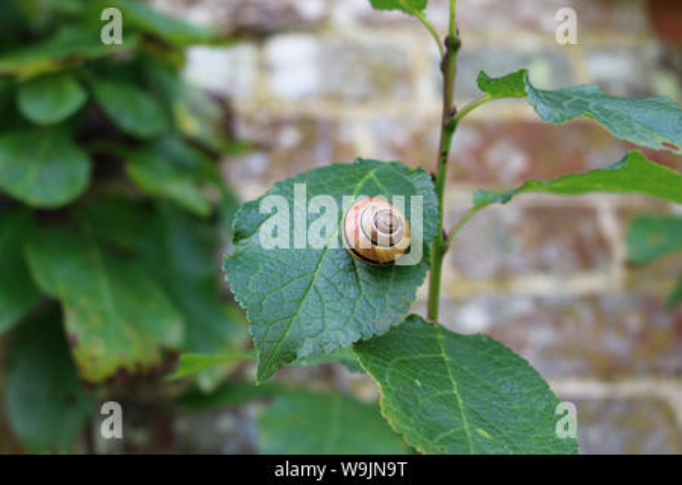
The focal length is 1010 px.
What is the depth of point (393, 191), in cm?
30.1
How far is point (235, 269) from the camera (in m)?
0.28
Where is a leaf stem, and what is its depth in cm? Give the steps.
Location: (431, 31)
Edge pixels: (416, 9), (444, 55)
Apparent span = √((444 − 416)² + (55 − 9)²) = 54 px
Physical span ≈ 1.8 cm
Distance from the camera = focal length × physical span / apparent span = 1010 × 1.8 / 54 = 33.7 cm
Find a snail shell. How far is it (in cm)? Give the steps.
Location: (376, 231)
Edge pixels: (350, 208), (402, 253)
Apparent span = √((402 − 350)² + (253 − 208)²) = 69 px
Physical span ≈ 1.9 cm
Distance from the camera = focal length × physical span / apparent span = 1010 × 1.9 / 69 = 27.8 cm
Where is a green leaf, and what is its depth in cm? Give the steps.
Location: (461, 393)
Edge pixels: (355, 349), (576, 440)
Apparent span = √((576 − 355)² + (440 − 349)²) = 239 px
Physical span ≈ 6.9 cm
Distance from the camera = focal length × physical span / apparent span = 1010 × 6.9 / 239 = 29.2 cm
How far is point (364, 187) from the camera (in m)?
0.30
